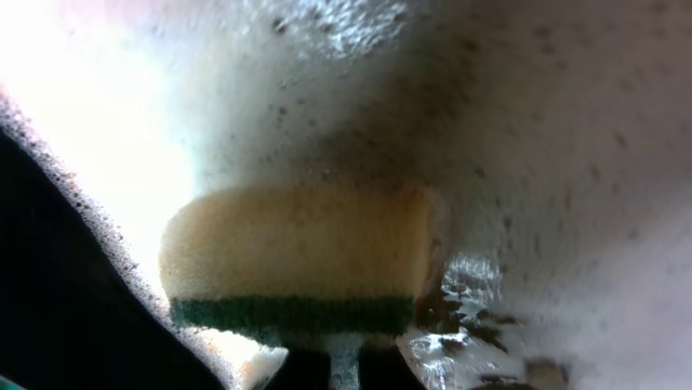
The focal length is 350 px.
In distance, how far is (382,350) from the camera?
0.068m

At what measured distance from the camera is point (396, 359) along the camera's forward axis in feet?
0.208

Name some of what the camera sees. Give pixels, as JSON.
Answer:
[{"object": "yellow-green sponge", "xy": [292, 261]}]
